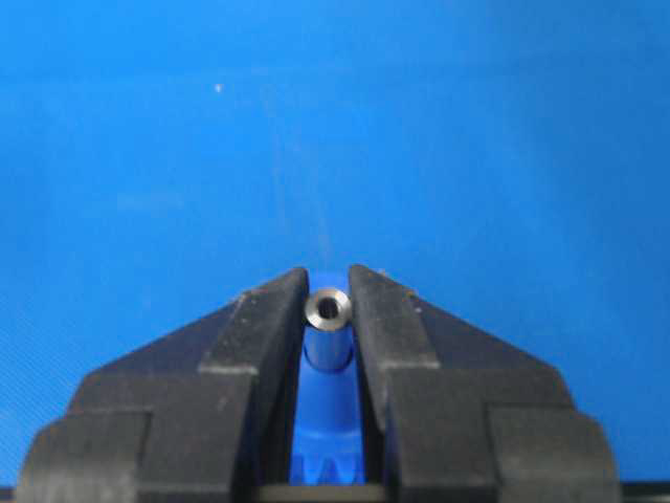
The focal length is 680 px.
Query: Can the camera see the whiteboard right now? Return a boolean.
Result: false
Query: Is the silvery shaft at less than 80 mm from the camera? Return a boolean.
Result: false
